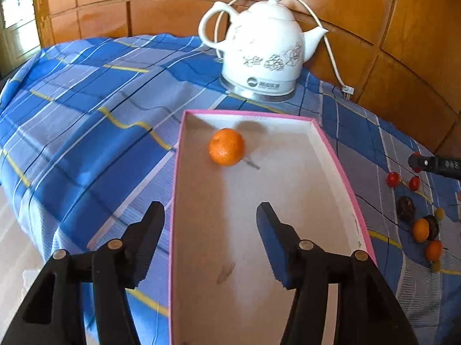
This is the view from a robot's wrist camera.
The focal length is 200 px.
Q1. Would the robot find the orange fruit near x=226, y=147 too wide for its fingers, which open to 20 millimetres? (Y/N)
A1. Y

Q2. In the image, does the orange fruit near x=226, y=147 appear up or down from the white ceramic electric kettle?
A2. down

